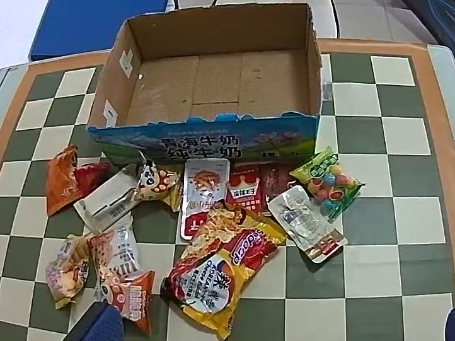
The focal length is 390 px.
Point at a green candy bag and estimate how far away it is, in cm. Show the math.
Location: (328, 183)
Edges: (308, 161), (349, 205)
Apparent span = √((349 − 308)² + (205 − 161)²) = 60 px
Real span ≈ 9.2 cm
Depth = focal length × real span ÷ apparent span = 390 × 9.2 ÷ 60 = 59.8 cm
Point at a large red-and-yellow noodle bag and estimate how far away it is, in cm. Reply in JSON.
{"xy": [218, 271], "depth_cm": 50.0}
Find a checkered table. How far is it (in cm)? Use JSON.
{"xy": [350, 334], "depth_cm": 50.3}
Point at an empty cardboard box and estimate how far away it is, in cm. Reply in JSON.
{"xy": [218, 82], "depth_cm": 69.3}
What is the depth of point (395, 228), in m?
0.571
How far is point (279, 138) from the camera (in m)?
0.561
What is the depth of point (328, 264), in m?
0.548
